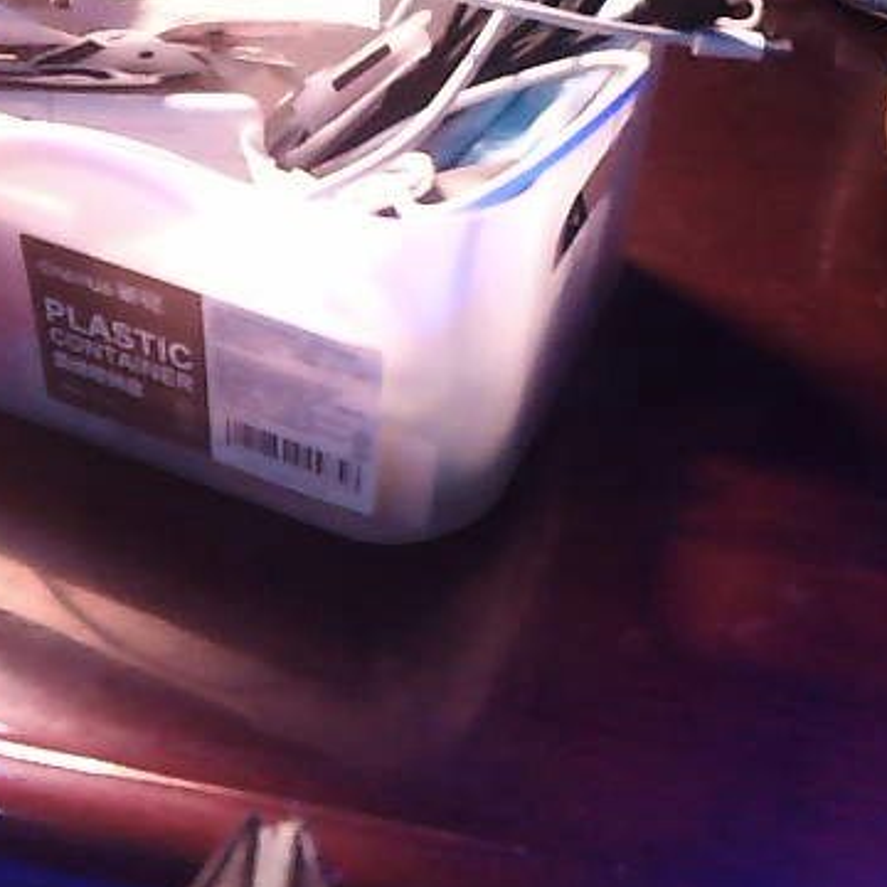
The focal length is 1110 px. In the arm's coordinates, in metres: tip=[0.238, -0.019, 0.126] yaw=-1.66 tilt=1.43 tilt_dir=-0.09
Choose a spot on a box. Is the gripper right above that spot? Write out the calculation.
Box: pixel (331, 363)
Spot straight below the gripper: below the image
Error right in the image ≈ -0.002 m
Error up in the image ≈ 0.125 m
Image right, in the arm's axes = (cos(yaw), sin(yaw)) = (cos(-1.66), sin(-1.66)) = (-0.089, -0.996)
Image up, in the arm's axes = (-sin(yaw), cos(yaw)) = (0.996, -0.089)
Move = error right · image right + error up · image up = -0.002 · (-0.089, -0.996) + 0.125 · (0.996, -0.089) = (0.125, -0.009) m
Goal = tip + move = (0.238, -0.019) + (0.125, -0.009) = (0.363, -0.028) m
Length of the move = √(0.125² + (-0.009)²) = 0.125 m
Lined up (within 0.02 m)? 0.125 ≥ 0.02, so no
